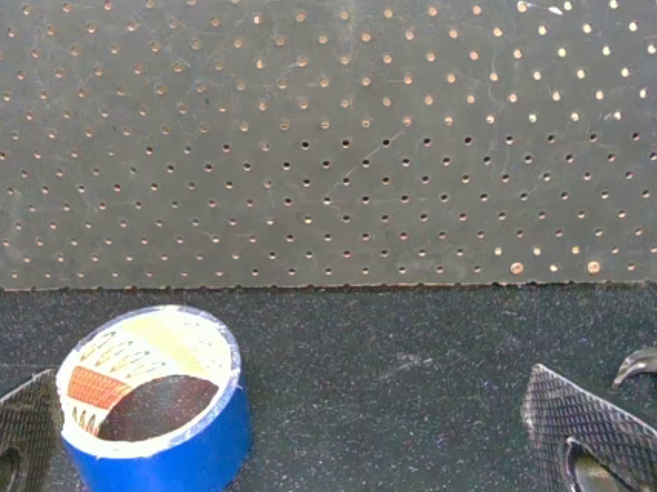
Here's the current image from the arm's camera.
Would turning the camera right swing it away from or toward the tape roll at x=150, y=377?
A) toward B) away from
B
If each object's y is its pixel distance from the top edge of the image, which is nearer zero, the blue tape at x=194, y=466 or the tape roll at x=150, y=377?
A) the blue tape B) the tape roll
B
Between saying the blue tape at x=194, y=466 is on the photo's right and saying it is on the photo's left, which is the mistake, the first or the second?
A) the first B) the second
A
